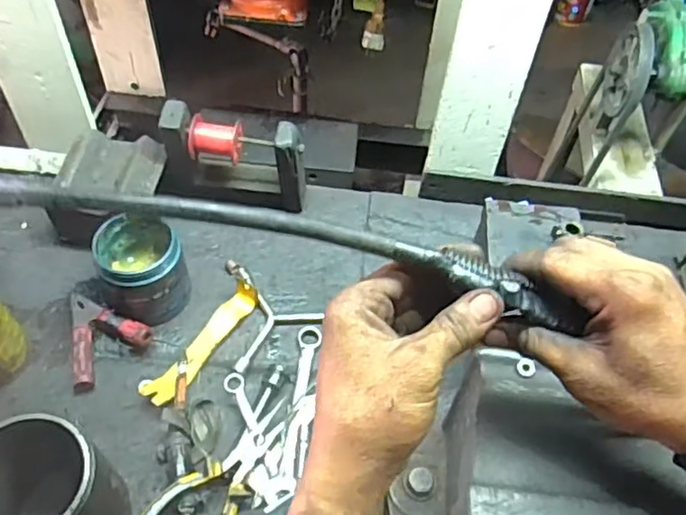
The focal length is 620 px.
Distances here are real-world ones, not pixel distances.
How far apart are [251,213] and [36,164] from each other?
628mm

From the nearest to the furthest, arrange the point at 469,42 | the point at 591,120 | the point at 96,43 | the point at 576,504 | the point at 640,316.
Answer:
the point at 640,316
the point at 576,504
the point at 469,42
the point at 591,120
the point at 96,43

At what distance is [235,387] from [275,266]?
7.04 inches

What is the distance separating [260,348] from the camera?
703 millimetres

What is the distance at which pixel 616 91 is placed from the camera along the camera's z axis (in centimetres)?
92.7

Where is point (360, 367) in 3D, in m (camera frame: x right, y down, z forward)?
(0.009, 0.056, 0.314)

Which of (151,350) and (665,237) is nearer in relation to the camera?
(151,350)

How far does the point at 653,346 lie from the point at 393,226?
54.8 cm

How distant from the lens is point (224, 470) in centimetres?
59.4

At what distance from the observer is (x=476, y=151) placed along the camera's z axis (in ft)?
3.120

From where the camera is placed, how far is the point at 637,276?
30.8 centimetres

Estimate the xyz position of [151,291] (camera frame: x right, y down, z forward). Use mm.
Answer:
(-204, 36, 656)

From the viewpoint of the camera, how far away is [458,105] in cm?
88.5

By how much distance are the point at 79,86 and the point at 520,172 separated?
1.296 m

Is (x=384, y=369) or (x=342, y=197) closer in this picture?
(x=384, y=369)

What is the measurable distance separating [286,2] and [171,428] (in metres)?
0.621

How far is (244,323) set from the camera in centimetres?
72.0

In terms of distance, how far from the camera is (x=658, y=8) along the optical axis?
94.4cm

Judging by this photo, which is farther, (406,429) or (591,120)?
(591,120)

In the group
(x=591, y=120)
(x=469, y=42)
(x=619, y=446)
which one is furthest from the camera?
(x=591, y=120)

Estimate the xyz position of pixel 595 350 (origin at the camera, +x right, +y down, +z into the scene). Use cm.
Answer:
(13.3, 4.9, 32.5)

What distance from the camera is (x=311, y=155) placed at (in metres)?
1.106

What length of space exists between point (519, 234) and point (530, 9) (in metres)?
0.311
